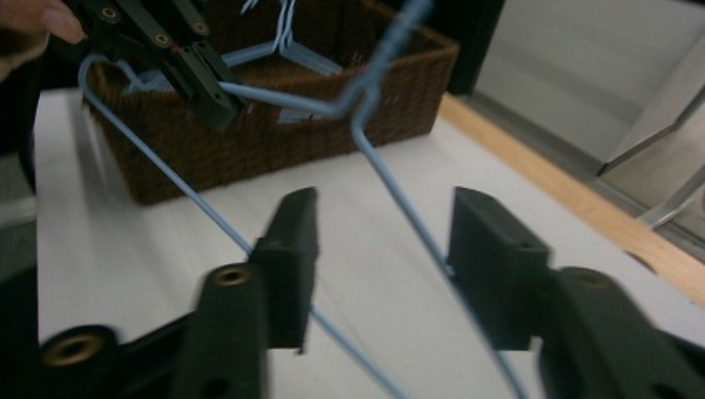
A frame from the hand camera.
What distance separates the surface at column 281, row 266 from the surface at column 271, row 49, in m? 0.574 meters
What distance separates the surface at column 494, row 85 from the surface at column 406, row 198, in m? 1.733 meters
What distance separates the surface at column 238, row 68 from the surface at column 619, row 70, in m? 1.534 meters
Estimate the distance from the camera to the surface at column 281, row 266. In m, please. 0.073 meters
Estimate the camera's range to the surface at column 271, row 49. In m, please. 0.576 meters
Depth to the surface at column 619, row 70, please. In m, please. 1.421 meters
